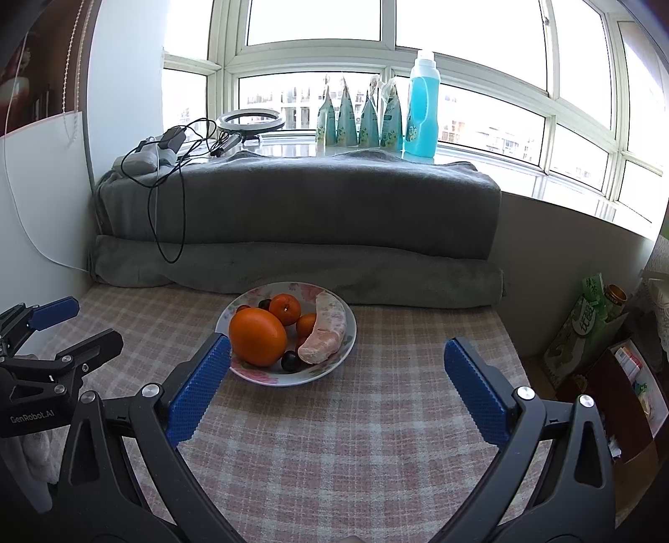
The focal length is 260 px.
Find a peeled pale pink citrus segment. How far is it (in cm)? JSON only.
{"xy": [325, 333], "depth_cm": 28.2}
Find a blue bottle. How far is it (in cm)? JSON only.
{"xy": [423, 104], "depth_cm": 53.9}
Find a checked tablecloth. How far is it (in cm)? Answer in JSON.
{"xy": [335, 438], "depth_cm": 21.5}
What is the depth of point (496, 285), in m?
0.356
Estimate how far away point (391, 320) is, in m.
0.370
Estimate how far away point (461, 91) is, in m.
0.873
